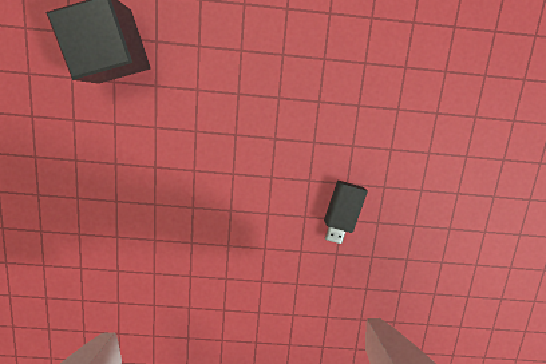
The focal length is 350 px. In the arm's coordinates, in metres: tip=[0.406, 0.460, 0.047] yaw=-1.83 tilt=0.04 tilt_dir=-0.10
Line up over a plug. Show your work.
Plug: at (344, 210)
Where the gripper would land: (249, 271)
Error right in the image ≈ 0.042 m
Error up in the image ≈ 0.031 m
Image right, in the arm's axes = (cos(yaw), sin(yaw)) = (cos(-1.83), sin(-1.83)) = (-0.256, -0.967)
Image up, in the arm's axes = (-sin(yaw), cos(yaw)) = (0.967, -0.256)
Move = error right · image right + error up · image up = 0.042 · (-0.256, -0.967) + 0.031 · (0.967, -0.256) = (0.019, -0.049) m
Goal = tip + move = (0.406, 0.460) + (0.019, -0.049) = (0.425, 0.411) m
Length of the move = √(0.019² + (-0.049)²) = 0.053 m
Lined up already (within 0.02 m)? 0.053 ≥ 0.02, so no
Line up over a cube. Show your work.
Cube: at (99, 39)
Where the gripper would land: (249, 271)
Error right in the image ≈ -0.044 m
Error up in the image ≈ 0.099 m
Image right, in the arm's axes = (cos(yaw), sin(yaw)) = (cos(-1.83), sin(-1.83)) = (-0.256, -0.967)
Image up, in the arm's axes = (-sin(yaw), cos(yaw)) = (0.967, -0.256)
Move = error right · image right + error up · image up = -0.044 · (-0.256, -0.967) + 0.099 · (0.967, -0.256) = (0.107, 0.017) m
Goal = tip + move = (0.406, 0.460) + (0.107, 0.017) = (0.513, 0.477) m
Length of the move = √(0.107² + 0.017²) = 0.108 m
Lined up already (within 0.02 m)? 0.108 ≥ 0.02, so no
